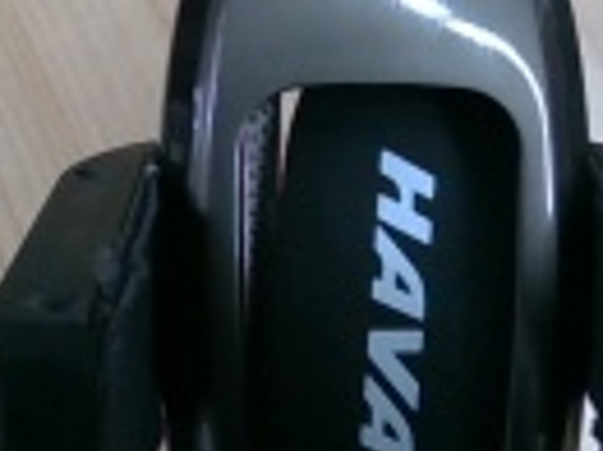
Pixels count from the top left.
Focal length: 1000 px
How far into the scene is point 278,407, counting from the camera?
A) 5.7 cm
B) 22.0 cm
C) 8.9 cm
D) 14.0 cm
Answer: C)
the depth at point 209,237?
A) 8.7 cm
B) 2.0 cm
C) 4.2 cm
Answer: A)
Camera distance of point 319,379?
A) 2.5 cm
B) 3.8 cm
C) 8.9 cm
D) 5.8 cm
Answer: C)
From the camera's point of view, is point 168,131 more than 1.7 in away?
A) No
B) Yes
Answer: B)
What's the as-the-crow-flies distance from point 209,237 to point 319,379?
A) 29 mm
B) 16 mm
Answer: B)
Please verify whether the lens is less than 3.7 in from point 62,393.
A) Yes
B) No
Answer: A)
